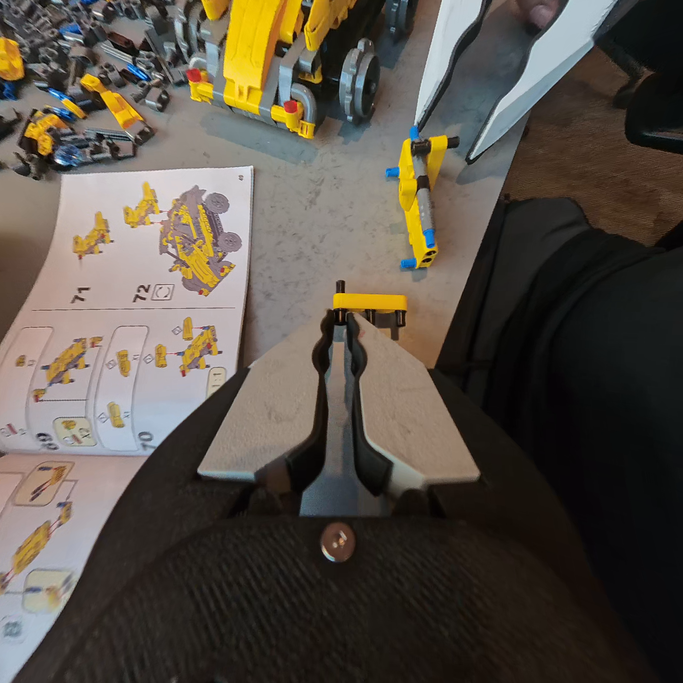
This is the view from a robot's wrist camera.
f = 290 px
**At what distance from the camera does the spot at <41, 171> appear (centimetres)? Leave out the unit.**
19.2

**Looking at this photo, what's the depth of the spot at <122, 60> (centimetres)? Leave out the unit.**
21.6

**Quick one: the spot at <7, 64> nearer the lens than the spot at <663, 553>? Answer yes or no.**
no

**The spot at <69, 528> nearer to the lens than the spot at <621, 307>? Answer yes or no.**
yes

